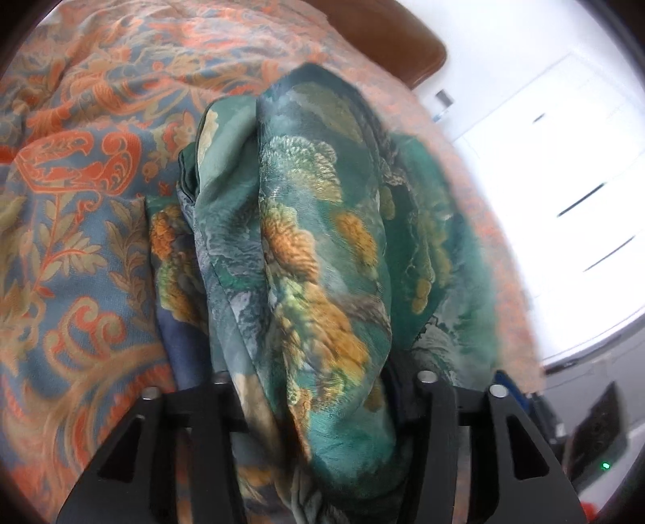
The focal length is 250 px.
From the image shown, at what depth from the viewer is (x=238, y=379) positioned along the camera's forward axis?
0.229ft

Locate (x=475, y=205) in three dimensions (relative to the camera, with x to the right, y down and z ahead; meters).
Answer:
(0.459, -0.171, 0.612)

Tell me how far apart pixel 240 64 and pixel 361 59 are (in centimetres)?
102.3

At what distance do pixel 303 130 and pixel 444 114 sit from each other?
2236 mm

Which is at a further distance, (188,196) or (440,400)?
(188,196)

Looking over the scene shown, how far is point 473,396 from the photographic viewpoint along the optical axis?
6.5 cm

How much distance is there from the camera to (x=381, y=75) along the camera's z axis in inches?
33.79

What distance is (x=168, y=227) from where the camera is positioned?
11.4 centimetres

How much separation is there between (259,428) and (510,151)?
90.09 inches

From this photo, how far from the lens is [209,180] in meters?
0.091

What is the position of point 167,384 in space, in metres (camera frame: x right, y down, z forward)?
(-0.070, 0.056, 0.087)

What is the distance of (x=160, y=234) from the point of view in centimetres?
11.0

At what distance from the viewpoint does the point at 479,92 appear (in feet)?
4.446

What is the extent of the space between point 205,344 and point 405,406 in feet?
0.301

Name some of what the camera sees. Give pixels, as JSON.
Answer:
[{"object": "green silky garment", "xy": [323, 226]}, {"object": "patterned bedspread", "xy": [81, 242]}]

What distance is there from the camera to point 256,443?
6.0 centimetres

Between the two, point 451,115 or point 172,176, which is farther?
point 451,115

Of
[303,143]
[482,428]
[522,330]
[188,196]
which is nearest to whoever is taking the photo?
[482,428]
